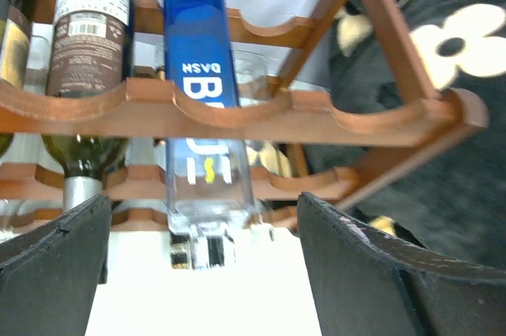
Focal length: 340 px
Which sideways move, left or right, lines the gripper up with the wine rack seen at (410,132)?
right
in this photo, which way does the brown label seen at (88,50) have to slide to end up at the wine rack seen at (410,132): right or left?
right
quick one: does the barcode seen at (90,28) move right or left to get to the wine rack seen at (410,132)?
right
